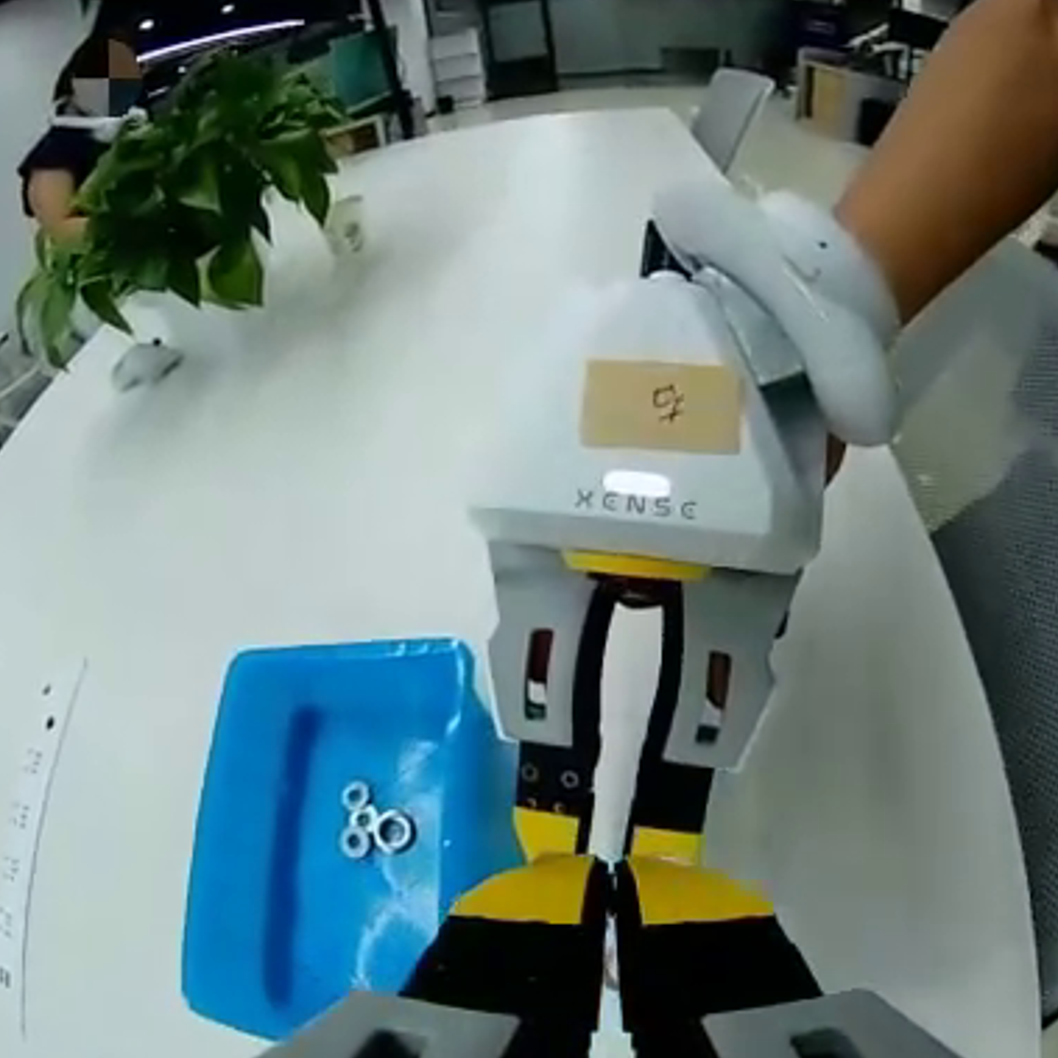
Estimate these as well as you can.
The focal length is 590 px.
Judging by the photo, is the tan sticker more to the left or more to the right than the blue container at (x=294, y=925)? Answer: Right
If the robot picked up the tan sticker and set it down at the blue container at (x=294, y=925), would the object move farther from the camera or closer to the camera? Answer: Farther
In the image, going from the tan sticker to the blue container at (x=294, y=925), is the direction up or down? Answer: Down
